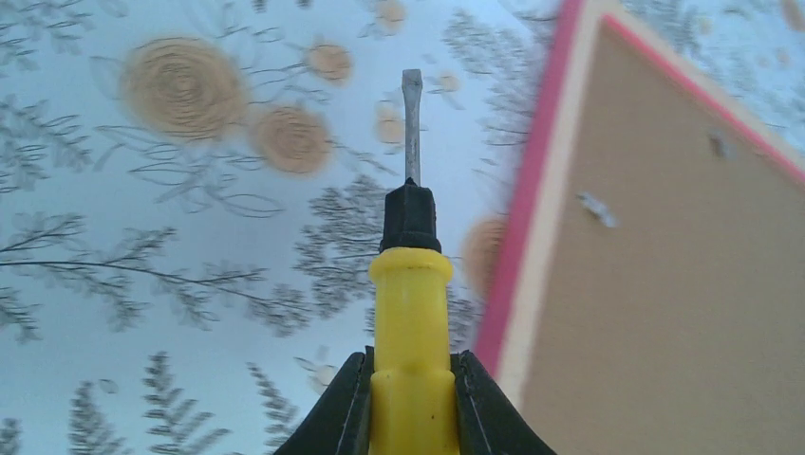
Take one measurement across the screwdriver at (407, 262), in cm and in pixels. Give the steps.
Physical size ≈ 1.7 cm
Edge pixels: (372, 262), (449, 262)
Size in pixels = 449 − 372 = 77 px
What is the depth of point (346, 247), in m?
0.161
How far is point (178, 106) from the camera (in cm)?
14.5
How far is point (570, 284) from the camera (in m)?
0.205
